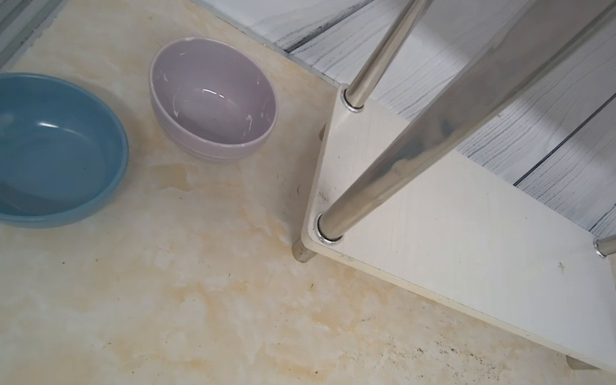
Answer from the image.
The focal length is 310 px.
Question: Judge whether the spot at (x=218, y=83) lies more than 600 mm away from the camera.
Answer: No

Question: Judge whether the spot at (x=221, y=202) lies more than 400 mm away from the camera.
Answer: No

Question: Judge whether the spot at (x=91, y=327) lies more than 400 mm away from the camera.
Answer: No

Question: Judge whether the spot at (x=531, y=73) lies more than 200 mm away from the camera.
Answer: No

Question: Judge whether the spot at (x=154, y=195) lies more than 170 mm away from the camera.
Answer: Yes

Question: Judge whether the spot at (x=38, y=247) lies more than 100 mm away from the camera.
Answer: Yes

